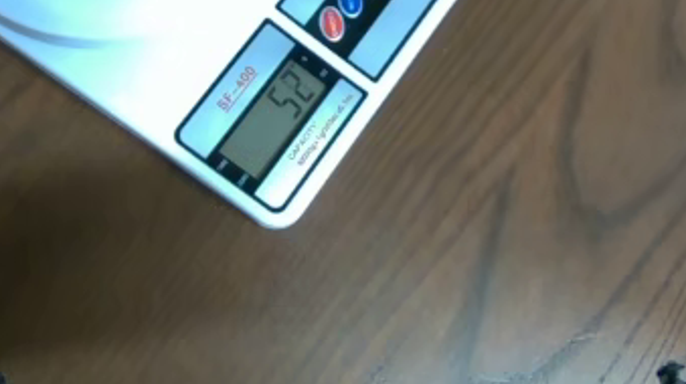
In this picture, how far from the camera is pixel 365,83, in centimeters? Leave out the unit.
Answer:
29
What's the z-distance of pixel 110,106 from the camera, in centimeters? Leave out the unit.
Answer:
27
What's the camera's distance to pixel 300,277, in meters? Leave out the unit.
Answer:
0.28
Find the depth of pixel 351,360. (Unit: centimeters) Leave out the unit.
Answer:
28
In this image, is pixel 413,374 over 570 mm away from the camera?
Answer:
nope
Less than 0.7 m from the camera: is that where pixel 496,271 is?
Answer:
yep
